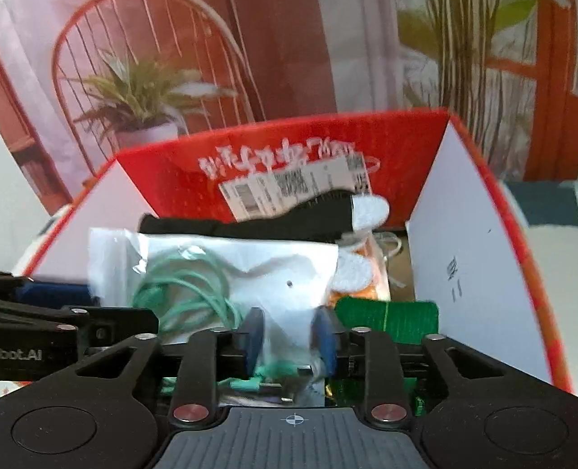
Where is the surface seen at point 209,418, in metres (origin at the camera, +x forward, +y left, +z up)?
(0.055, 0.015, -0.034)

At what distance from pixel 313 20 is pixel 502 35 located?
0.828 ft

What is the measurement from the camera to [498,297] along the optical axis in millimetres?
141

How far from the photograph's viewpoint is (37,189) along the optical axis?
2.504ft

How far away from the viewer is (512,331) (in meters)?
0.122

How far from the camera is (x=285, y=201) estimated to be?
0.308 meters

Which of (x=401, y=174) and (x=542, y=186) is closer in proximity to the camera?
(x=401, y=174)

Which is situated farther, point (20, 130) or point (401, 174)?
point (20, 130)

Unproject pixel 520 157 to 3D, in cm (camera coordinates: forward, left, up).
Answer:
(41.9, -35.3, 12.0)

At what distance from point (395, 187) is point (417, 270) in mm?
75

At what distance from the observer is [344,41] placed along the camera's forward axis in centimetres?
38.8

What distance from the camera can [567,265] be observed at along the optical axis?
247 mm

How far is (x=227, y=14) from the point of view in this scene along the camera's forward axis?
38.5 cm

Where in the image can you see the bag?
[261,262]

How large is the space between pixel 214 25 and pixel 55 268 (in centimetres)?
37.6

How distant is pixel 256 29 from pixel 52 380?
18.16 inches

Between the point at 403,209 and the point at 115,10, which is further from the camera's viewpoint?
the point at 115,10

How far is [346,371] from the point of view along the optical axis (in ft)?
0.295
